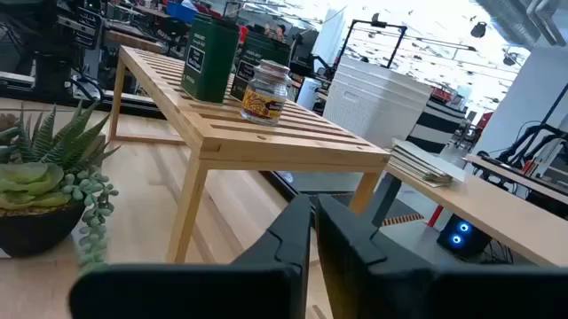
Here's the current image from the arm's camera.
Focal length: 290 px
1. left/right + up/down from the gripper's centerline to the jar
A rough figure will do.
Left: 3 centimeters, up: 1 centimeter
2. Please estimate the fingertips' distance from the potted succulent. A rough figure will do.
26 centimeters
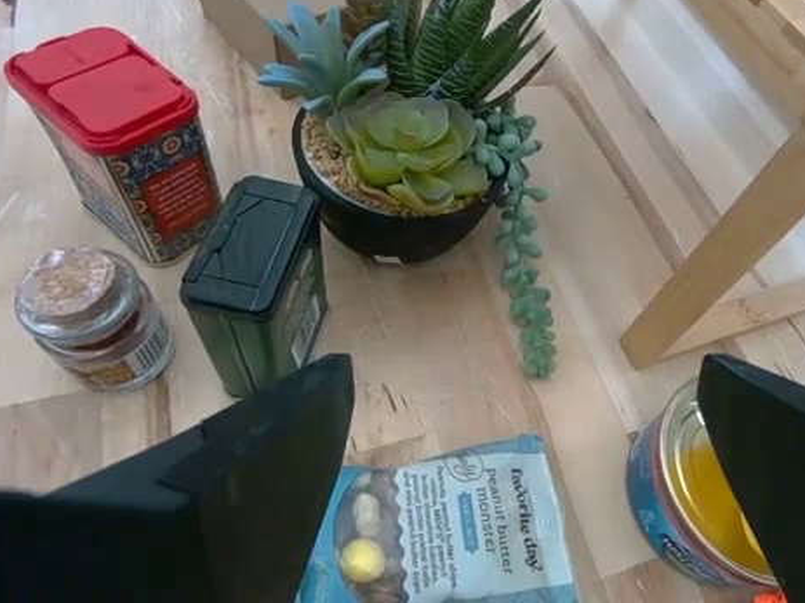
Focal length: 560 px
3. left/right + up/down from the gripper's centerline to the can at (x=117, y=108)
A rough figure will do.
Left: 15 centimeters, up: 5 centimeters
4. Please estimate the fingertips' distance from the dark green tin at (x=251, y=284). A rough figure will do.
12 centimeters
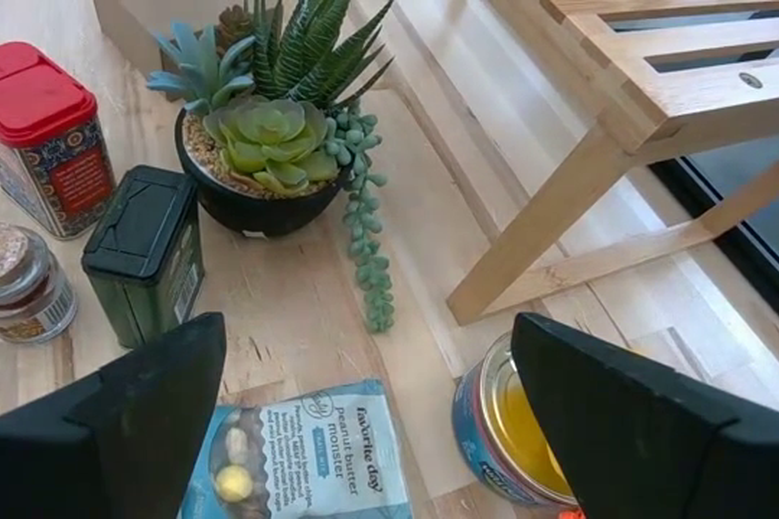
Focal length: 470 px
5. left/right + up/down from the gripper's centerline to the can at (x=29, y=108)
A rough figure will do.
Left: 15 centimeters, up: 5 centimeters
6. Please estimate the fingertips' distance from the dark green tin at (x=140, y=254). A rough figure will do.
12 centimeters
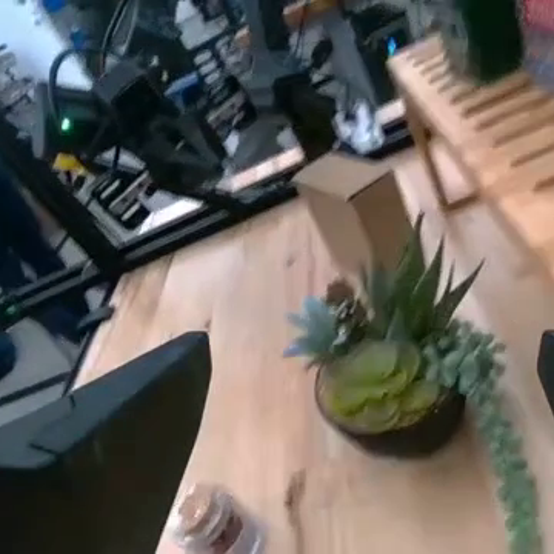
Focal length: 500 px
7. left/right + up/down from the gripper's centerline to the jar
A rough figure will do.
Left: 8 centimeters, down: 19 centimeters
